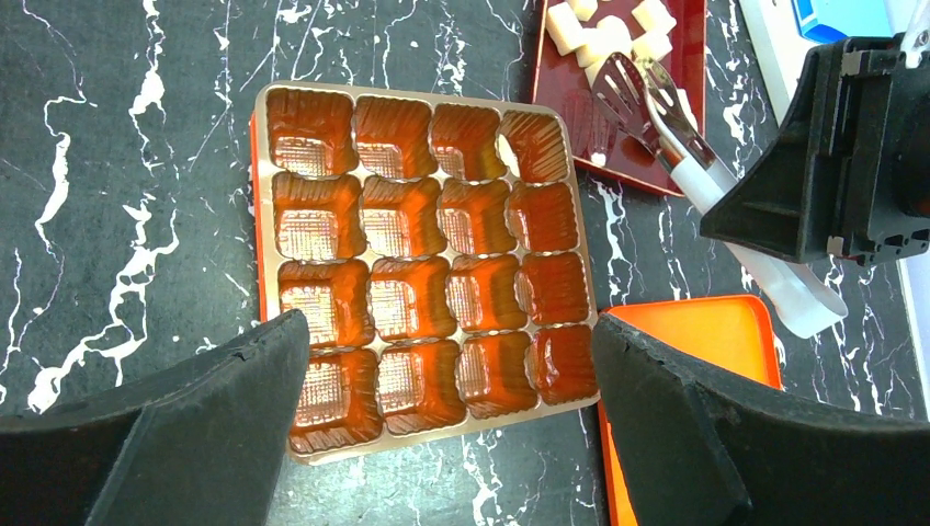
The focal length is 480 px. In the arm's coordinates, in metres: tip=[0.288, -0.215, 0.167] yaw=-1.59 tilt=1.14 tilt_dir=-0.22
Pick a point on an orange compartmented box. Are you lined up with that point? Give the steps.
Orange compartmented box: at (421, 225)
Where the gripper would land if lowered vertically: (380, 340)
Gap right in the picture ≈ 0.032 m
Gap up in the picture ≈ 0.072 m
Picture right, in the arm's axes = (cos(yaw), sin(yaw)) = (cos(-1.59), sin(-1.59)) = (-0.019, -1.000)
Picture up, in the arm's axes = (-sin(yaw), cos(yaw)) = (1.000, -0.019)
Move = gap right · picture right + gap up · picture up = 0.032 · (-0.019, -1.000) + 0.072 · (1.000, -0.019) = (0.071, -0.033) m
New position = tip + move = (0.288, -0.215) + (0.071, -0.033) = (0.359, -0.248) m
Length of the move = √(0.071² + (-0.033)²) = 0.078 m
Lined up (within 0.02 m)? 0.078 ≥ 0.02, so no
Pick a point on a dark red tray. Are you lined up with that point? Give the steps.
Dark red tray: at (559, 82)
Where the gripper would land if lowered vertically: (380, 340)
Gap right in the picture ≈ 0.150 m
Gap up in the picture ≈ 0.211 m
Picture right, in the arm's axes = (cos(yaw), sin(yaw)) = (cos(-1.59), sin(-1.59)) = (-0.019, -1.000)
Picture up, in the arm's axes = (-sin(yaw), cos(yaw)) = (1.000, -0.019)
Move = gap right · picture right + gap up · picture up = 0.150 · (-0.019, -1.000) + 0.211 · (1.000, -0.019) = (0.208, -0.154) m
New position = tip + move = (0.288, -0.215) + (0.208, -0.154) = (0.496, -0.369) m
Length of the move = √(0.208² + (-0.154)²) = 0.259 m
Lined up (within 0.02 m)? 0.259 ≥ 0.02, so no
